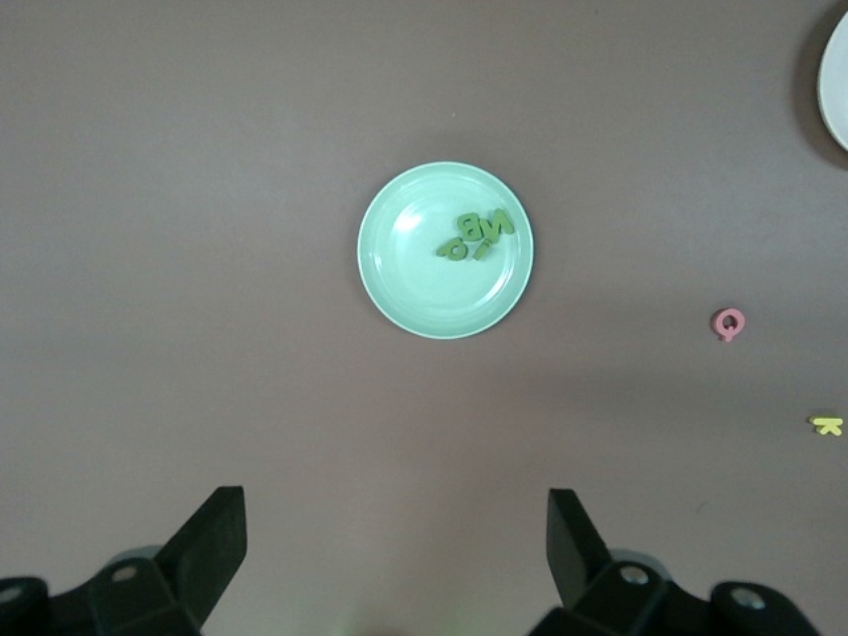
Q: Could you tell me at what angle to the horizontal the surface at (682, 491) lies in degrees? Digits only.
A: 0
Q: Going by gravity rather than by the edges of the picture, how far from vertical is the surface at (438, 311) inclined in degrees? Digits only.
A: 71
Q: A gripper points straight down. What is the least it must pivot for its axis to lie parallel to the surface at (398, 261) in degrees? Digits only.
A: 82
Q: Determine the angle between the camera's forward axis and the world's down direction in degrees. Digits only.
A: 9
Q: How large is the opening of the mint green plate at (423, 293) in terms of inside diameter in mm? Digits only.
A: 186
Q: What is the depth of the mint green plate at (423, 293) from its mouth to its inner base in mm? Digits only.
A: 18
